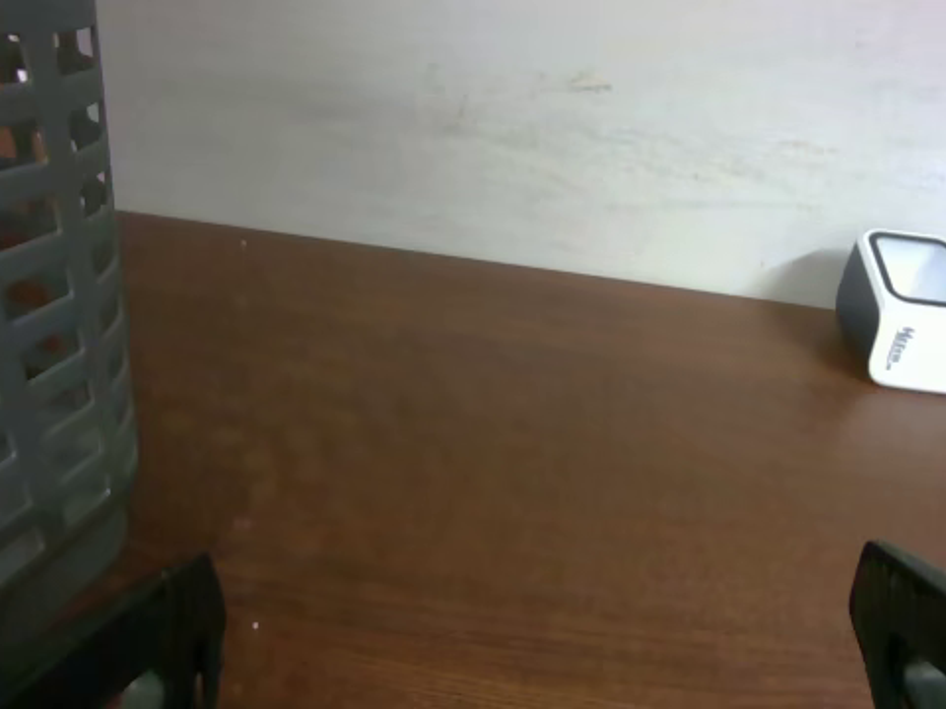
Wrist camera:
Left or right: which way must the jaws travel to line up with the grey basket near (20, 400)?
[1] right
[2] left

2

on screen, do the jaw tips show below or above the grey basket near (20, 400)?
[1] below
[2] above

1

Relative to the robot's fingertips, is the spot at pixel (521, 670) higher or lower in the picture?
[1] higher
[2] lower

2

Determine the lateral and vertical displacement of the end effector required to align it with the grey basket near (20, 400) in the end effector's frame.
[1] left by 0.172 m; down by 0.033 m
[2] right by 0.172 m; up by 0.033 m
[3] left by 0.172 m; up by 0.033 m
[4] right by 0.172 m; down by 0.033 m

1

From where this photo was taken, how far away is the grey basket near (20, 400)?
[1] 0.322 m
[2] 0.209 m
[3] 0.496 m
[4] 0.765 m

2

